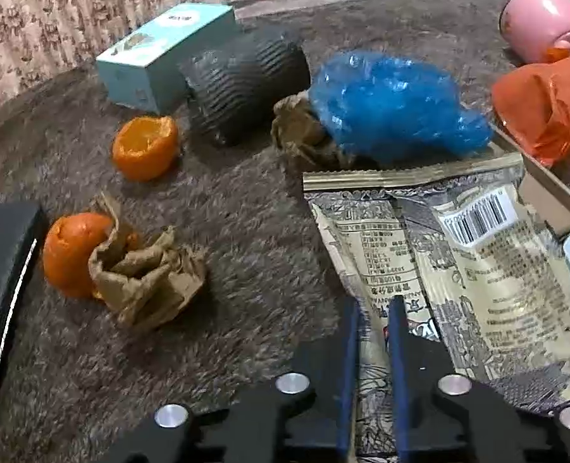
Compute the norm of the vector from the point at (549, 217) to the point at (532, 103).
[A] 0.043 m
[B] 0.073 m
[B] 0.073 m
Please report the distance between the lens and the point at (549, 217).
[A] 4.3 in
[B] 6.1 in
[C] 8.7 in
[B] 6.1 in
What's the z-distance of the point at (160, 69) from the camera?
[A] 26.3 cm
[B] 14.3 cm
[A] 26.3 cm
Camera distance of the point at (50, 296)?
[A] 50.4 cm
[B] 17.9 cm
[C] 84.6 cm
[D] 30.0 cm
[B] 17.9 cm
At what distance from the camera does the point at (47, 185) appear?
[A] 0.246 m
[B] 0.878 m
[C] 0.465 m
[A] 0.246 m
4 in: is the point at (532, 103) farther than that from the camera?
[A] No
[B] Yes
[B] Yes
